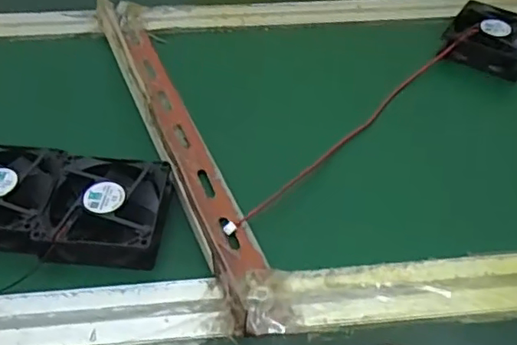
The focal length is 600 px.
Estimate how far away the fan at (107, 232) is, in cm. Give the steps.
Edges: (37, 218), (166, 217)
Physical size ≈ 9.1 cm
Size in pixels = √((166 − 37)² + (218 − 217)²) = 129 px
Depth = focal length × physical size / size in pixels = 600 × 9.1 / 129 = 42.3 cm
